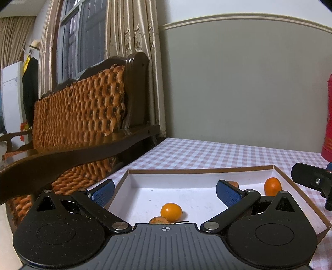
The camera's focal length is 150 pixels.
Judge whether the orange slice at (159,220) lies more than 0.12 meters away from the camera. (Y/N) Y
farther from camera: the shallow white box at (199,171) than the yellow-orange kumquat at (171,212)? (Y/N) Y
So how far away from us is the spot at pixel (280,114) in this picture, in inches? 18.6
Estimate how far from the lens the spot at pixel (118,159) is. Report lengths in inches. 22.9
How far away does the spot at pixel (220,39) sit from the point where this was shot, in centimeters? 50.4
